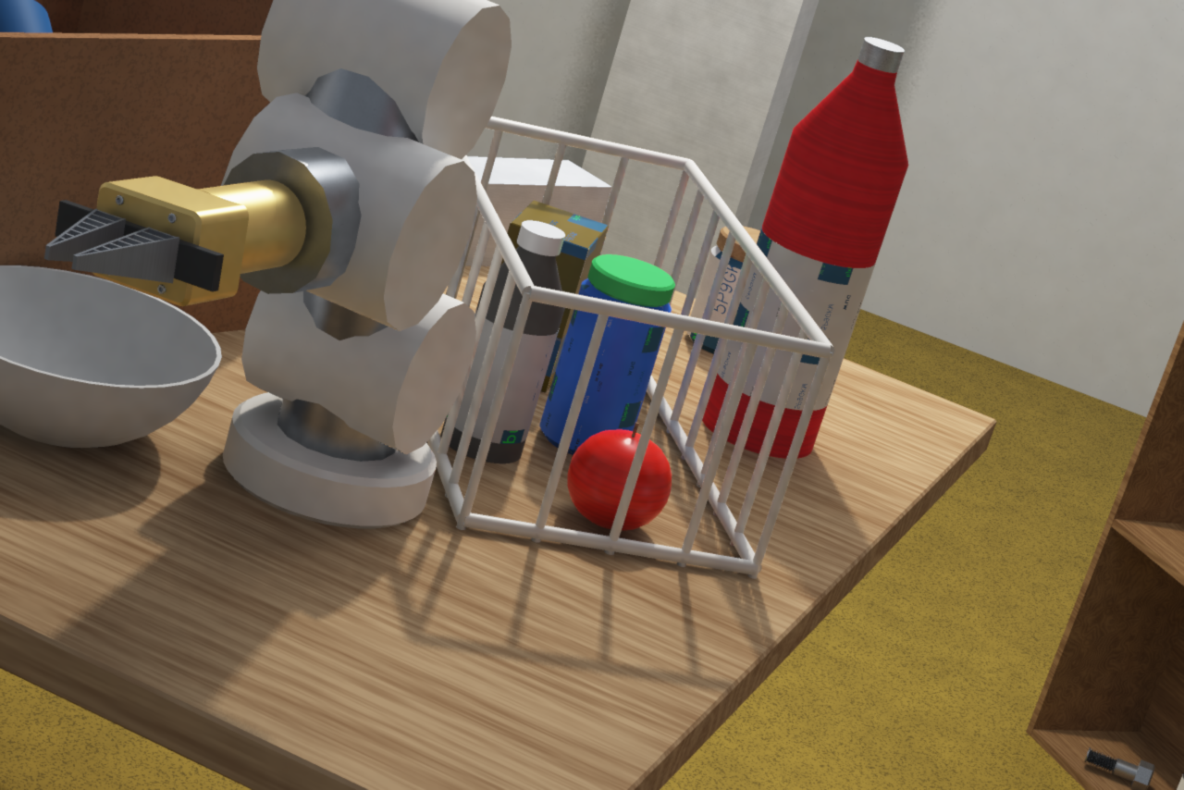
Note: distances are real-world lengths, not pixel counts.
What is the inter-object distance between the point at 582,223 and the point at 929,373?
245.0cm

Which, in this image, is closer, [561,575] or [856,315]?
[561,575]

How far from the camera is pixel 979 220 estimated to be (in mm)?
4475

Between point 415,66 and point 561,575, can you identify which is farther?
point 561,575

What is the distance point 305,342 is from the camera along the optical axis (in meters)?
1.616

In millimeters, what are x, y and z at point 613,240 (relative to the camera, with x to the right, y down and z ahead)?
(29, -207, 3560)

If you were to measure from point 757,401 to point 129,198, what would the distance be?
588 millimetres

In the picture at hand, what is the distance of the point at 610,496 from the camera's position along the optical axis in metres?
1.717

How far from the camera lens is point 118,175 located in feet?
5.719

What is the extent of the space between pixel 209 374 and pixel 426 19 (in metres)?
0.288

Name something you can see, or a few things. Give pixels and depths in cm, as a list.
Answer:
- bottle (822, 240): 190.5 cm
- jar (615, 355): 182.2 cm

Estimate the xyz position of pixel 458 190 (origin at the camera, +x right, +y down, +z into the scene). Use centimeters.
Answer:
(-7.5, -11.4, 147.4)

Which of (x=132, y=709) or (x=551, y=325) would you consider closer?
(x=132, y=709)

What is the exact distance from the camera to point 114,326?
5.662 ft

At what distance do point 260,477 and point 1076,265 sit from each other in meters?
3.000

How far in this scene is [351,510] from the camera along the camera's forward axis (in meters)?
1.629

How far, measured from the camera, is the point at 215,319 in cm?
187.5

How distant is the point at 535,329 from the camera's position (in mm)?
1768
